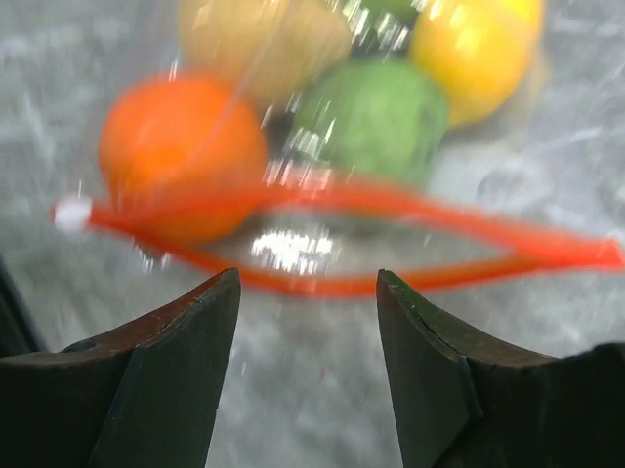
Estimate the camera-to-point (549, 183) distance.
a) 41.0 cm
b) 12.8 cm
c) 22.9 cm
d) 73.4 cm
c
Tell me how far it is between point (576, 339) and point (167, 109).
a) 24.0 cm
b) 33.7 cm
a
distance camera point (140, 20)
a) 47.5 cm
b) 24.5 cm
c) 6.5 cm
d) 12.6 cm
b
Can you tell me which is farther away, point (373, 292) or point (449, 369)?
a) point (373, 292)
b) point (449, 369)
a
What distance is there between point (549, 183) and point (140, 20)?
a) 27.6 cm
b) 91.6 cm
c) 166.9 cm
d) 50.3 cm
a
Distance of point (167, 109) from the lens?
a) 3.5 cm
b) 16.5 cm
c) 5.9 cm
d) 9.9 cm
b
